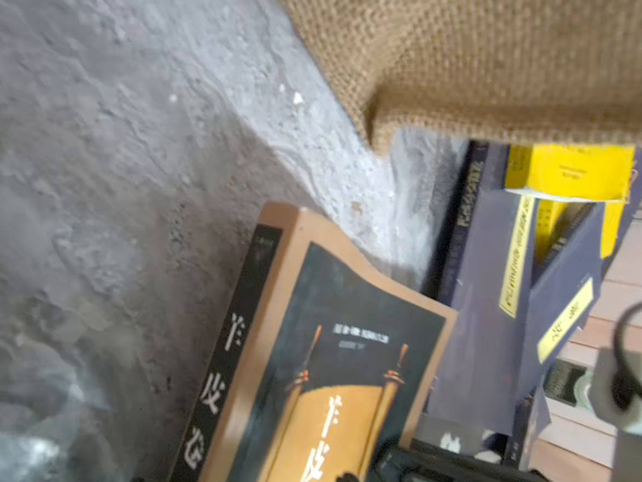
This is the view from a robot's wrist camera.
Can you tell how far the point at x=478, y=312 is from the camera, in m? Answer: 0.25 metres
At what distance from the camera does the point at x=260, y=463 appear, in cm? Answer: 9 centimetres
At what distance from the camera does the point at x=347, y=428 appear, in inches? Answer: 5 inches
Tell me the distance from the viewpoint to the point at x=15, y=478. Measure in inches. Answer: 3 inches
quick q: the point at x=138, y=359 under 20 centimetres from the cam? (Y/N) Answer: Y
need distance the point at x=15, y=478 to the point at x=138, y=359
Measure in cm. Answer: 4 centimetres
